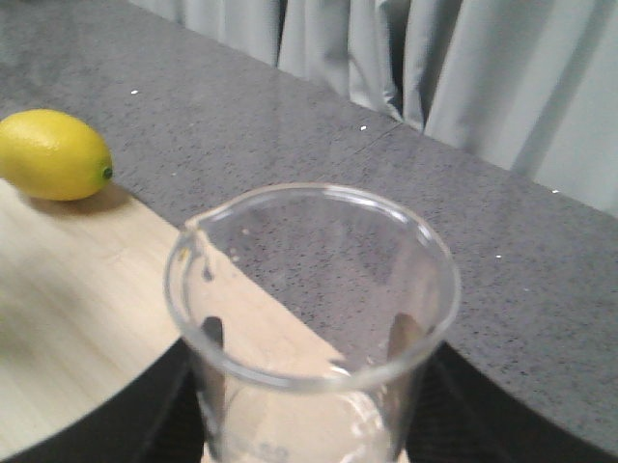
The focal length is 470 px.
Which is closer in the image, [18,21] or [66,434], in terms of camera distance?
[66,434]

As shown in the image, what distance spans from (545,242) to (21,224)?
42.4 centimetres

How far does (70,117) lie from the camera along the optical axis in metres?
0.341

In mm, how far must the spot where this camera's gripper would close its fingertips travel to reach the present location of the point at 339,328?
8

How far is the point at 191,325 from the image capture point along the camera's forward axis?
0.074 meters

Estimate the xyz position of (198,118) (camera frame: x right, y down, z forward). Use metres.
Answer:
(-0.126, -0.114, 0.521)

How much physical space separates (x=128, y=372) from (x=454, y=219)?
304 millimetres

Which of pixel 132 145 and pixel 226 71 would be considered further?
pixel 226 71

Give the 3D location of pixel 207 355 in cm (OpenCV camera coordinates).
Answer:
(-2.0, 2.5, 9.0)

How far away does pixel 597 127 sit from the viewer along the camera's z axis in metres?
0.465

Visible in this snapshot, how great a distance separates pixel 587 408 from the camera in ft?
0.988

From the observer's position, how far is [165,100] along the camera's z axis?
1.775 feet

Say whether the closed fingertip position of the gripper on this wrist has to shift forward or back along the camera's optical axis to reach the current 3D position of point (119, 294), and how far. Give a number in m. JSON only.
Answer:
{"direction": "forward", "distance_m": 0.183}

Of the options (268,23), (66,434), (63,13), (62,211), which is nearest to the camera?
(66,434)

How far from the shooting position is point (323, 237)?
112 millimetres

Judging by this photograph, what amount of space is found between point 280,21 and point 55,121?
0.391 metres

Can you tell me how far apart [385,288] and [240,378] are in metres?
0.059

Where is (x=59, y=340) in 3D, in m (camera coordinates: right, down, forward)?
(-0.143, 0.067, 0.269)

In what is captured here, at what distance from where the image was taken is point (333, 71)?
606 millimetres

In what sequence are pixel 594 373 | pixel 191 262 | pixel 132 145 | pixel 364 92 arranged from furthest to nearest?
pixel 364 92 > pixel 132 145 > pixel 594 373 > pixel 191 262

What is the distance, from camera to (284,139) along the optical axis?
51.0cm

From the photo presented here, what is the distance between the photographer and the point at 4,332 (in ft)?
0.880

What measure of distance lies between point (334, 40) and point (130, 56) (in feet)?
0.876

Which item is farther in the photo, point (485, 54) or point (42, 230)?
point (485, 54)

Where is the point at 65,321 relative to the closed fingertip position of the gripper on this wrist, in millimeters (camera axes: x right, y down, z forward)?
(-146, 27, 162)

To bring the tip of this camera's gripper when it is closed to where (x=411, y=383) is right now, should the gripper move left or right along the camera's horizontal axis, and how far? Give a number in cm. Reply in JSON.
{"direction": "right", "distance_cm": 1.9}

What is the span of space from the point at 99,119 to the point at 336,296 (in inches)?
17.98
